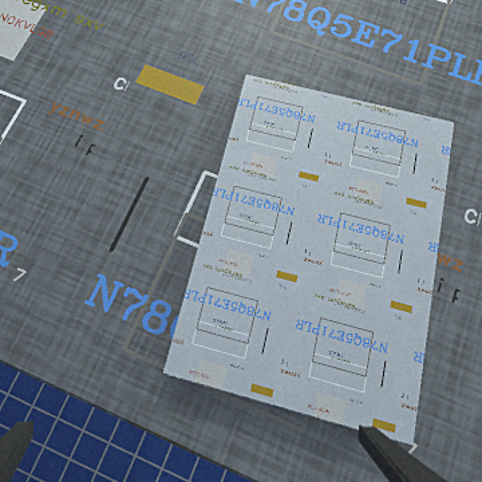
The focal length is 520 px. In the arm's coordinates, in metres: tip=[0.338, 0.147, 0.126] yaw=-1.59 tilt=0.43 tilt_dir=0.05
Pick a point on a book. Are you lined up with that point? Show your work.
Book: at (319, 259)
Going straight down, the gripper lands at: (185, 418)
Offset right in the picture ≈ 0.088 m
Offset up in the picture ≈ 0.103 m
Picture right, in the arm's axes = (cos(yaw), sin(yaw)) = (cos(-1.59), sin(-1.59)) = (-0.019, -1.000)
Picture up, in the arm's axes = (-sin(yaw), cos(yaw)) = (1.000, -0.019)
Move = offset right · picture right + offset up · picture up = 0.088 · (-0.019, -1.000) + 0.103 · (1.000, -0.019) = (0.101, -0.090) m
Goal = tip + move = (0.338, 0.147) + (0.101, -0.090) = (0.439, 0.057) m
Distance to move = √(0.101² + (-0.090)²) = 0.135 m
Lined up (within 0.02 m)? 0.135 ≥ 0.02, so no
